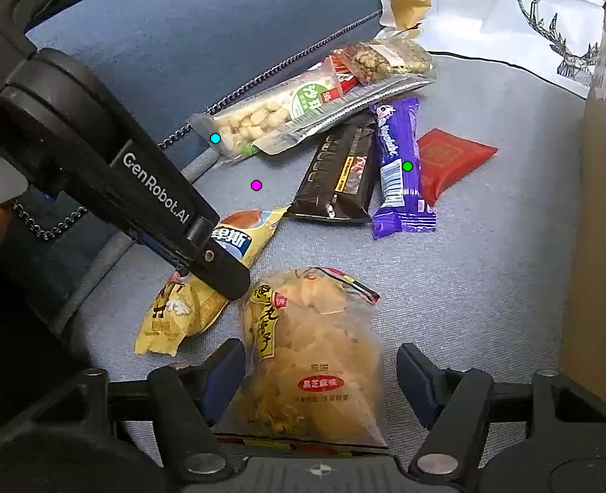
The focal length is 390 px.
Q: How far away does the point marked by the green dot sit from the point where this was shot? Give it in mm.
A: 234 millimetres.
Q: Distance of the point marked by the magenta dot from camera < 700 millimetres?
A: Yes.
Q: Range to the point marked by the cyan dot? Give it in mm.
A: The point marked by the cyan dot sits about 294 millimetres away.
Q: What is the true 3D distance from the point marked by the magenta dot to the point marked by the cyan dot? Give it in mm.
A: ~51 millimetres
